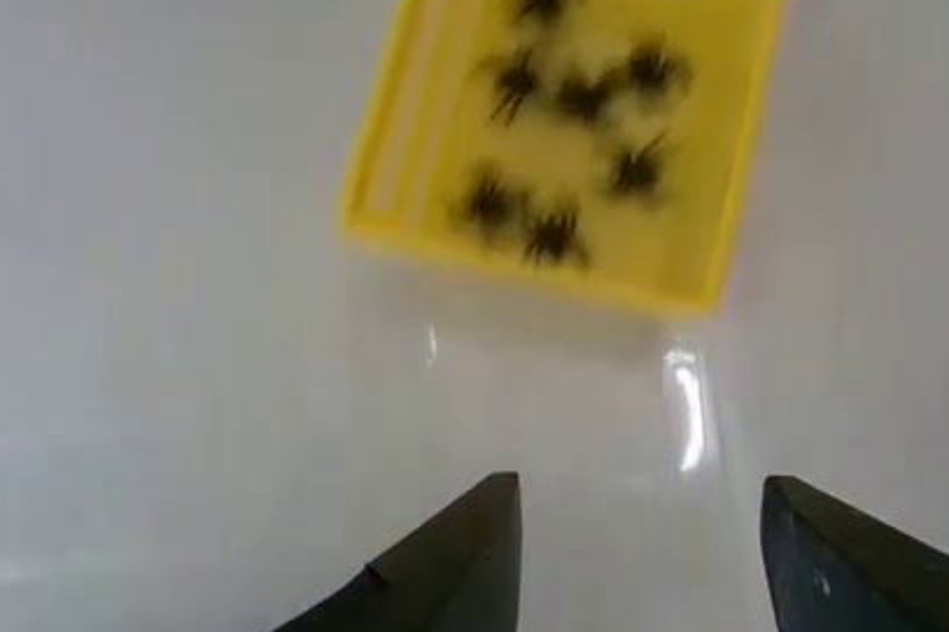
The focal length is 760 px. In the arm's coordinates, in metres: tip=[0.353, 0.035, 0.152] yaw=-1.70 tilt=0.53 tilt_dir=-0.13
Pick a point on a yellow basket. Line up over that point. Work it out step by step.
Yellow basket: pixel (679, 5)
Spot straight below the gripper: (607, 512)
Gap right in the image ≈ 0.030 m
Gap up in the image ≈ 0.187 m
Image right, in the arm's axes = (cos(yaw), sin(yaw)) = (cos(-1.70), sin(-1.70)) = (-0.129, -0.992)
Image up, in the arm's axes = (-sin(yaw), cos(yaw)) = (0.992, -0.129)
Move = gap right * image right + gap up * image up = 0.030 * (-0.129, -0.992) + 0.187 * (0.992, -0.129) = (0.182, -0.054) m
Goal = tip + move = (0.353, 0.035) + (0.182, -0.054) = (0.535, -0.019) m
Distance to move = sqrt(0.182^2 + (-0.054)^2) = 0.190 m
Already lined up (within 0.02 m)? 0.190 >= 0.02, so no
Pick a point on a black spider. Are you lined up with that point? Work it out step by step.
Black spider: pixel (518, 80)
Spot straight below the gripper: (607, 512)
Gap right in the image ≈ -0.030 m
Gap up in the image ≈ 0.156 m
Image right, in the arm's axes = (cos(yaw), sin(yaw)) = (cos(-1.70), sin(-1.70)) = (-0.129, -0.992)
Image up, in the arm's axes = (-sin(yaw), cos(yaw)) = (0.992, -0.129)
Move = gap right * image right + gap up * image up = -0.030 * (-0.129, -0.992) + 0.156 * (0.992, -0.129) = (0.159, 0.010) m
Goal = tip + move = (0.353, 0.035) + (0.159, 0.010) = (0.512, 0.045) m
Distance to move = sqrt(0.159^2 + 0.010^2) = 0.159 m
Lined up (within 0.02 m)? 0.159 >= 0.02, so no
